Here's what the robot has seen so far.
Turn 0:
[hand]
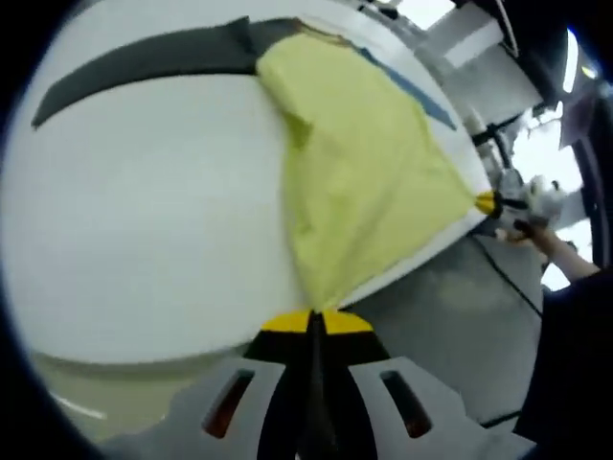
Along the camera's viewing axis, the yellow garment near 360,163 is 19.3 centimetres out.
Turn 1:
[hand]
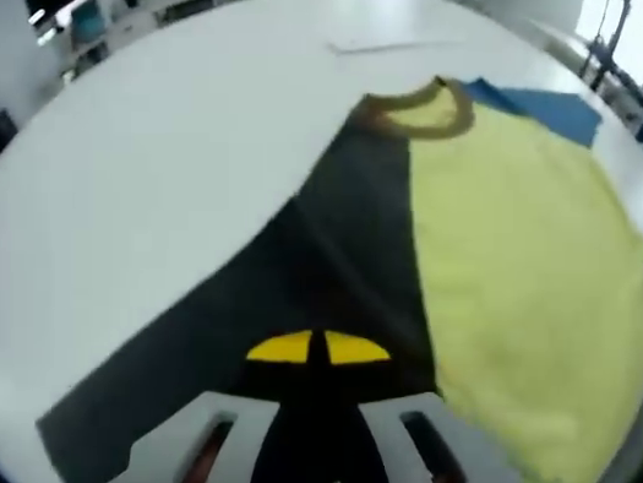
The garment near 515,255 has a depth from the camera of 14.0 centimetres.
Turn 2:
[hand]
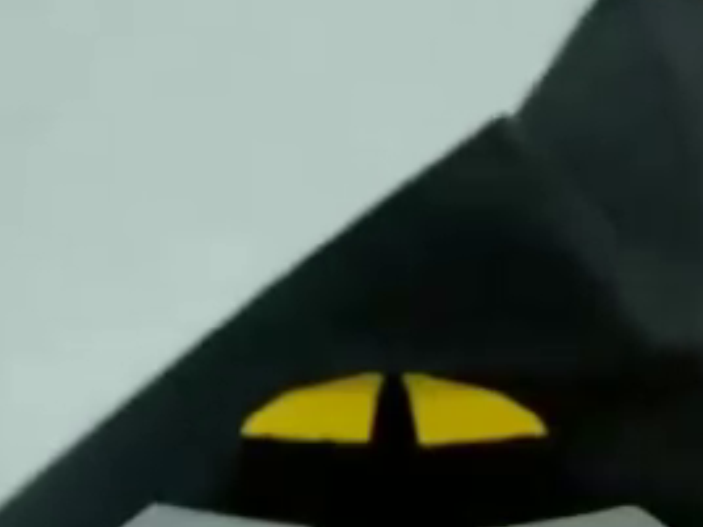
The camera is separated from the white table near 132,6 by 18.2 centimetres.
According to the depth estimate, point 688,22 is 14.4 centimetres from the camera.
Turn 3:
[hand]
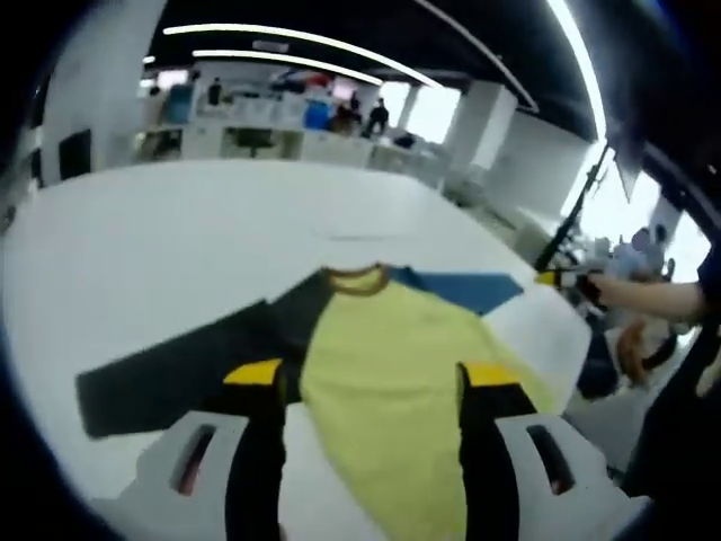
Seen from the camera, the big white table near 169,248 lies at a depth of 32.4 centimetres.
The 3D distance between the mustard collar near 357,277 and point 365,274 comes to 2.0 centimetres.
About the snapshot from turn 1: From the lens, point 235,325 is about 13.0 centimetres away.
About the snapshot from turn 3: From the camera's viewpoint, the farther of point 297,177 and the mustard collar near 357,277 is point 297,177.
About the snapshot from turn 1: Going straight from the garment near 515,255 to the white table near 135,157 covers 33.0 centimetres.
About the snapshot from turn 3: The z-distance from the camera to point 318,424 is 20.6 centimetres.
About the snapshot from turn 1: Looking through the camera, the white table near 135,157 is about 19.7 centimetres away.
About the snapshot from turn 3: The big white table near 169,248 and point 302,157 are 209.6 centimetres apart.
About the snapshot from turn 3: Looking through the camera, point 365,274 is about 43.8 centimetres away.
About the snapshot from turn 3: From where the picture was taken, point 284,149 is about 258.3 centimetres away.
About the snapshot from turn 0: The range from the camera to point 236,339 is 10.6 centimetres.
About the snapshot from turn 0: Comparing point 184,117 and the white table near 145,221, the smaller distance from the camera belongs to the white table near 145,221.
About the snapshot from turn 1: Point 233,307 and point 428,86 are 27.0 centimetres apart.
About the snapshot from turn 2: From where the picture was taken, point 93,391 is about 14.0 centimetres away.
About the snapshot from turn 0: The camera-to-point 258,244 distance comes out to 13.0 centimetres.
